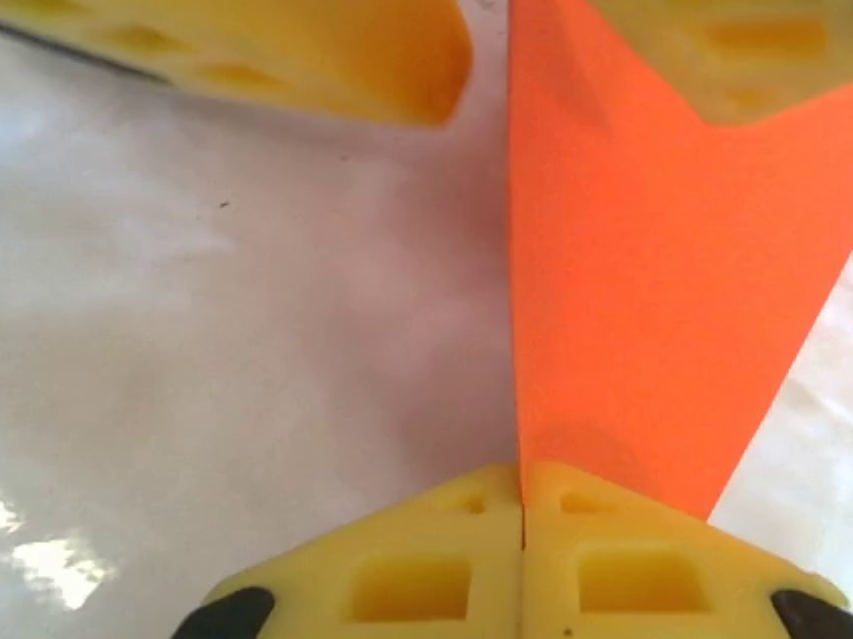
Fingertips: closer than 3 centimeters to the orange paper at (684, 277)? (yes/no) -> no
